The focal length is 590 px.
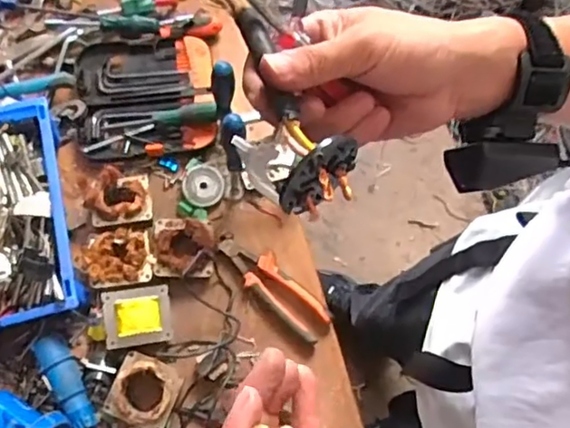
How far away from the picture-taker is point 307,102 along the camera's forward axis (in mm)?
308

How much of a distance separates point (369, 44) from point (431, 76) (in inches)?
1.66

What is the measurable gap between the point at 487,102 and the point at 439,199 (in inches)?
51.65

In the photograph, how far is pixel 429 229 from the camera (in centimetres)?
163.6

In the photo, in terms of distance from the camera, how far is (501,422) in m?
0.448

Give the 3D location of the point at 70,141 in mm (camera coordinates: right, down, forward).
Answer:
(-340, -115, 915)

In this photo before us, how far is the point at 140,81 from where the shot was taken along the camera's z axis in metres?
0.936

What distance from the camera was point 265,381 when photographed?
240 mm

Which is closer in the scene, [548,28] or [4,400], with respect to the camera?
[548,28]

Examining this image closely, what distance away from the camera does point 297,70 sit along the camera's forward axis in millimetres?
291

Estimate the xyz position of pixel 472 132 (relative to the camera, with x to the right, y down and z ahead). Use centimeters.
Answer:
(11.6, -5.0, 37.3)

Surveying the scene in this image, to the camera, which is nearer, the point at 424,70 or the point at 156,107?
the point at 424,70

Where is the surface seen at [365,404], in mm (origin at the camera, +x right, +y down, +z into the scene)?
(194, 461, 1439)

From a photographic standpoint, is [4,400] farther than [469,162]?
Yes

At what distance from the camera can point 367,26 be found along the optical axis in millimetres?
310

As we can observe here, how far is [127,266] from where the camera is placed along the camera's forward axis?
0.789 m

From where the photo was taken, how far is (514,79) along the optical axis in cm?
34.5

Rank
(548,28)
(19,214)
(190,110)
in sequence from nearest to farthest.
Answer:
(548,28) < (19,214) < (190,110)

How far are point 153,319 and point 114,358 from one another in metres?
0.071

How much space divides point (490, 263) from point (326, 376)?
29.7cm

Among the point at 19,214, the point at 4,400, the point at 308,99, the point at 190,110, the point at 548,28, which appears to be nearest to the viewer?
the point at 308,99

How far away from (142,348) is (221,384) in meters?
0.114

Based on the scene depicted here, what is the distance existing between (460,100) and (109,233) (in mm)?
588
